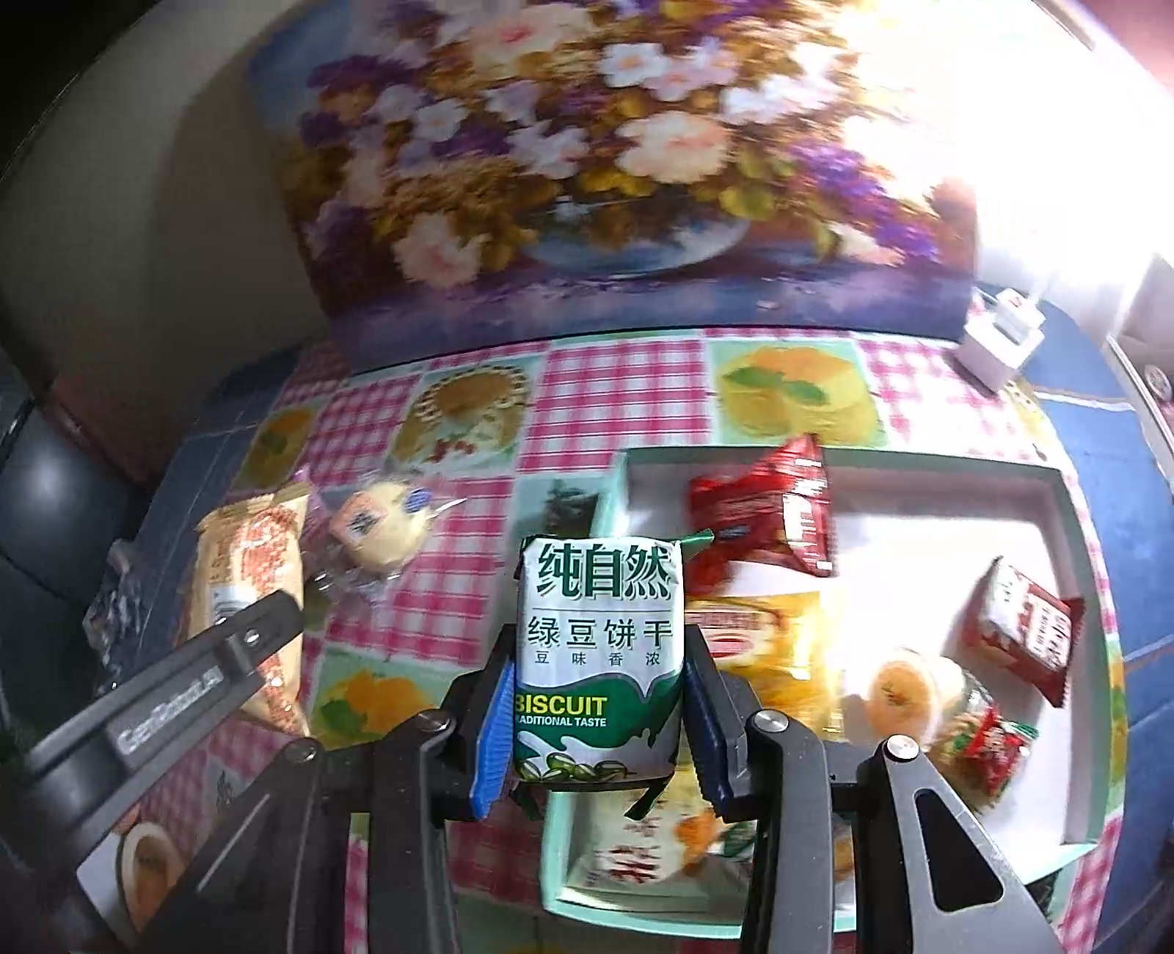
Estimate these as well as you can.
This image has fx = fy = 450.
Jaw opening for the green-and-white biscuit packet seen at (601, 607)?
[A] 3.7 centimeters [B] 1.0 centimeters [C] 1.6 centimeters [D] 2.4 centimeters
A
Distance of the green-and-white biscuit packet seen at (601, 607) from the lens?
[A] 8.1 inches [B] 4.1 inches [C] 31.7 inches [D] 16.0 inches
B
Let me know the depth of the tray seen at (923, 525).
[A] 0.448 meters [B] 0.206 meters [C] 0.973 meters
B
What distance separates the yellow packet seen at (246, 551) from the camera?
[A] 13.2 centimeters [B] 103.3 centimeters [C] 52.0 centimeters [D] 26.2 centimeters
A
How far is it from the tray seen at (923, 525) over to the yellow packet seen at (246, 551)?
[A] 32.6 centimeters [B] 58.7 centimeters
A
